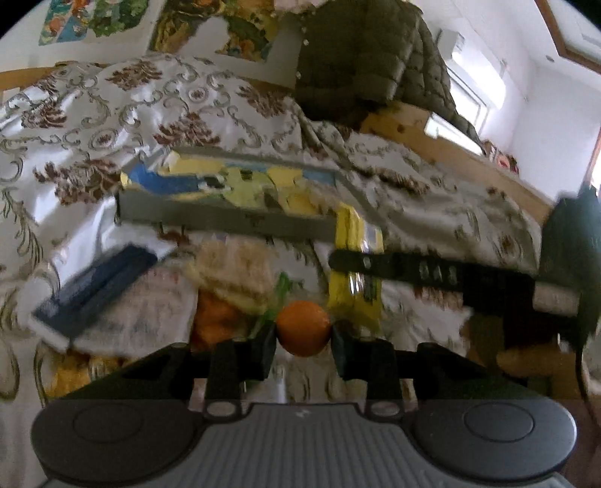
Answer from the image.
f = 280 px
**Depth reading at the green quilted jacket @ (368, 64) in m? Round it. Digits only.**
0.70

**Okay, the blue packet @ (94, 289) versus the wooden bed rail @ (451, 150): which one's closer to the camera?**
blue packet

**Is it the orange packet @ (214, 323) or the small round orange fruit @ (303, 327) that's closer to the camera?**
small round orange fruit

